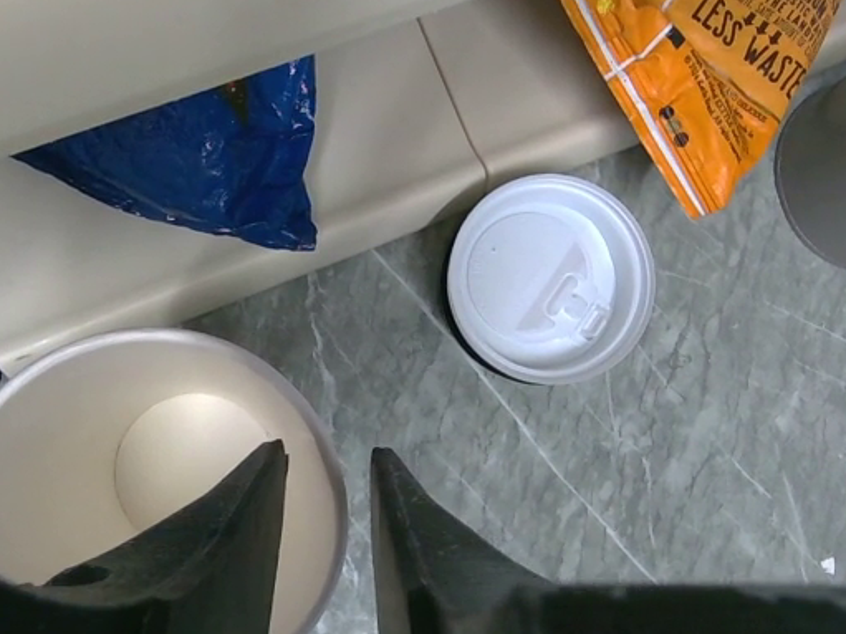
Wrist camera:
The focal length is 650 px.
**Question:** What's the distance to the lid from the camera position, in millimeters? Digits only.
**Answer:** 295

**Question:** Could a parallel gripper set to 70 mm close around the lid? Yes or no?
**Answer:** No

**Question:** What's the camera's distance to the blue bag, in millimeters? Digits only.
**Answer:** 236

